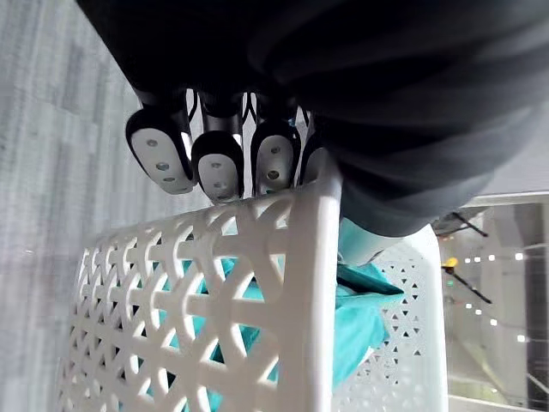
the spot at pixel (231, 209) depth value = 0.098 meters
camera distance the spot at pixel (157, 238) minus the spot at pixel (363, 198) = 0.044 meters
extra camera distance the spot at pixel (110, 249) compared to the spot at pixel (196, 300) = 0.053 meters
the spot at pixel (348, 235) depth estimate = 0.106 meters
camera depth of the spot at pixel (274, 294) = 0.073 meters
3D dist the spot at pixel (363, 198) to the spot at pixel (110, 249) = 0.142 meters
